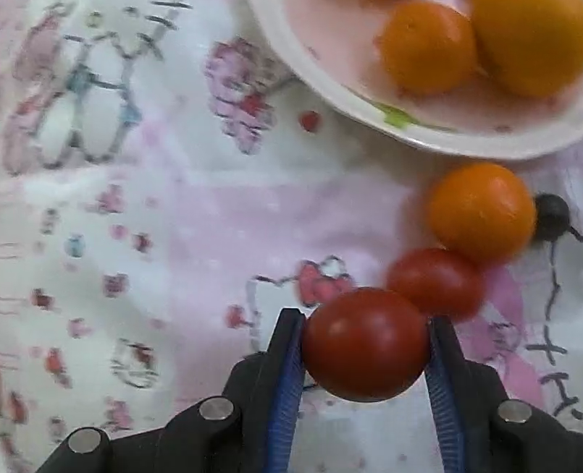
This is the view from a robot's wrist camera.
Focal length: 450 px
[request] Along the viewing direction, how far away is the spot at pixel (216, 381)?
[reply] about 0.16 m
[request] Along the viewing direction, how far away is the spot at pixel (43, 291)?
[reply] about 0.16 m
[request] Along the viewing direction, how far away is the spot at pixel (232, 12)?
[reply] about 0.19 m
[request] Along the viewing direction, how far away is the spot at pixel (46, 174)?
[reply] about 0.17 m
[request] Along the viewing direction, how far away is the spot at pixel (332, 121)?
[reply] about 0.19 m
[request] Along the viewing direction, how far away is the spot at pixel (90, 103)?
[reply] about 0.17 m
